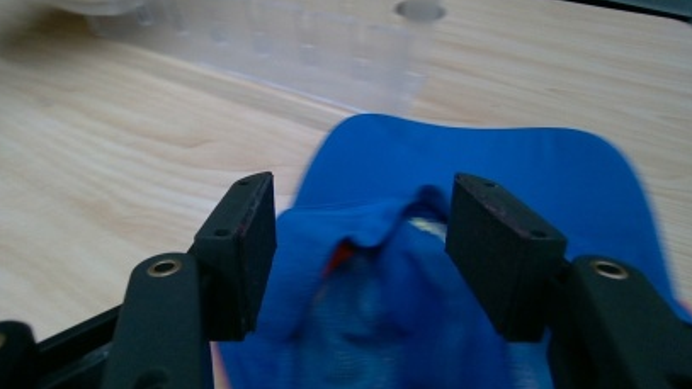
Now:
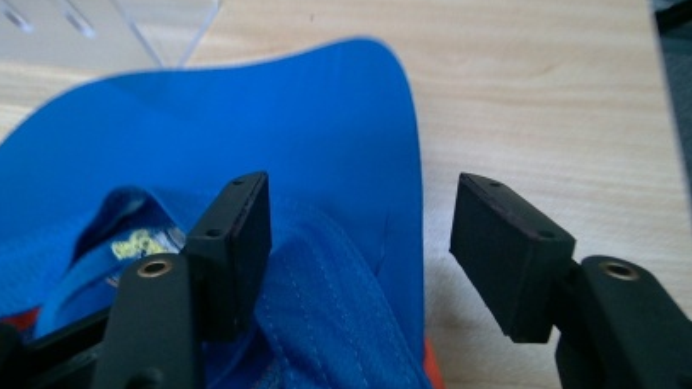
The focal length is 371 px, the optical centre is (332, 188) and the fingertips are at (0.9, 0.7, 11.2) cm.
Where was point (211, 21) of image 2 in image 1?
[419, 90]
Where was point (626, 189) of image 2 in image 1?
out of view
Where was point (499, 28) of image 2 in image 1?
[634, 142]
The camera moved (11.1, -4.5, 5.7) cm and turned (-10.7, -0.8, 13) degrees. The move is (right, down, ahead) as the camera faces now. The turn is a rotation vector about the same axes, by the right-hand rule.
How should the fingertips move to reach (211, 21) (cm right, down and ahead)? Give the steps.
Same point in image 1: (419, 90)
Lens distortion: small
Without the rotation = (419, 90) rotated by (10.7, 0.8, -13) degrees = (397, -9)
Disparity in x = 397 - 211 = 186 px
Pixels from centre = 397 - 332 = 65 px
Depth = (focal length * move right - pixels from centre * move ahead) / disparity = (371 * 11.1 - 65 * 5.7) / 186 = (4118.1 - 370.5) / 186 = 3747.6 / 186 = 20.1 cm
Right of the camera = (x - centre x) * depth / focal length = (211 - 332) * 20.1 / 371 = -6.6 cm
Down from the camera = (y - centre y) * depth / focal length = (21 - 188) * 20.1 / 371 = -9.0 cm
From the fingertips = (right, down, depth) - fingertips = (-6.6, -9.0, 20.1) - (0.9, 0.7, 11.2) = (-7.5, -9.7, 8.9) cm
Between the fingers? no
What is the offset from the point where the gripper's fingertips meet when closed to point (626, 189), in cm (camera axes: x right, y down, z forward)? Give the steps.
Same point in image 1: out of view, so can't triangulate
Depth by eye: about 13.3 cm
Right of the camera: about 10.7 cm
Down from the camera: about 0.0 cm
From the fingertips = (right, down, depth) - fingertips = (10.7, 0.0, 13.3) - (0.9, 0.7, 11.2) = (9.8, -0.7, 2.1) cm
Between the fingers? no
